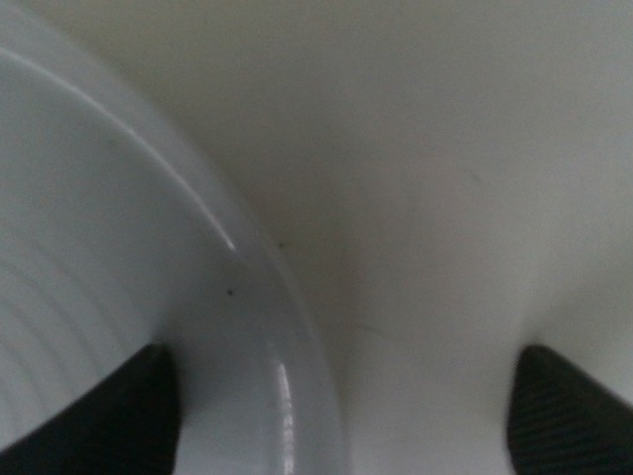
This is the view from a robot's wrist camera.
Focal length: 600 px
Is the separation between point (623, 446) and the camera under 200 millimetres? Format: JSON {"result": true}
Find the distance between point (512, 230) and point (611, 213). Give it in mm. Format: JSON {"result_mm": 18}
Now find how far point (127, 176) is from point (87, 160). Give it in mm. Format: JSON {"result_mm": 8}
